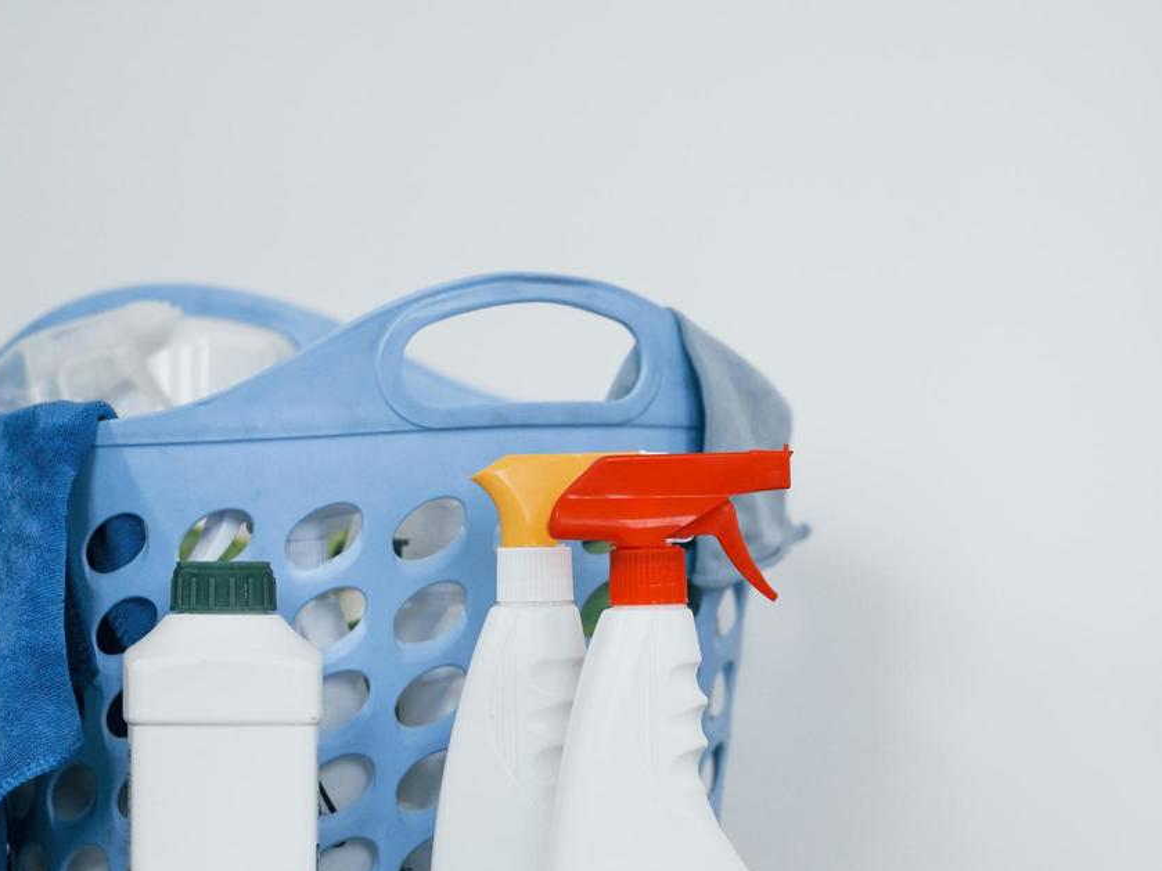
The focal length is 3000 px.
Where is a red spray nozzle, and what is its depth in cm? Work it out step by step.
Position in the image: (665, 513)
Edge pixels: (551, 536), (787, 486)
Apparent size = √((787 - 551)² + (536 - 486)²) = 241 px
True size ≈ 9.6 cm
Distance = focal length · true size / apparent size = 3000 · 9.6 / 241 = 119.5 cm
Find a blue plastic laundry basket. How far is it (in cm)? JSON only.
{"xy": [384, 679], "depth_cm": 128.2}
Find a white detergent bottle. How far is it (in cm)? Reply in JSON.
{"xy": [659, 845], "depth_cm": 118.1}
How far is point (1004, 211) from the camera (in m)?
1.536
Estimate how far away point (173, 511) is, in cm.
128.6
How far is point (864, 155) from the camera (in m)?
1.540
